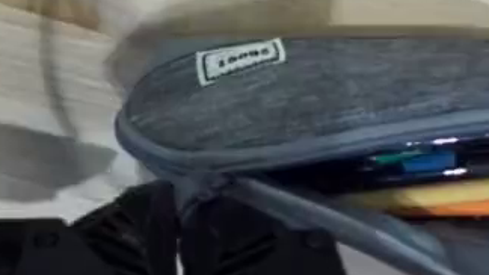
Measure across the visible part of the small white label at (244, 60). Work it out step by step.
Actual size ≈ 3.7 cm
Edge pixels: (196, 70), (284, 53)
Size in pixels = √((284 − 196)² + (70 − 53)²) = 90 px
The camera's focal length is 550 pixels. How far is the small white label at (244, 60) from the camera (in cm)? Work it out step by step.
Depth = focal length × actual size / size in pixels = 550 × 3.7 / 90 = 22.6 cm
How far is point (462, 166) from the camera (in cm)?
24.8
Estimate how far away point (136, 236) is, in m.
0.169
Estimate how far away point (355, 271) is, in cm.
31.2
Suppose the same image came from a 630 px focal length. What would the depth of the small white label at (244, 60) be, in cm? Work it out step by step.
Depth = focal length × actual size / size in pixels = 630 × 3.7 / 90 = 25.9 cm
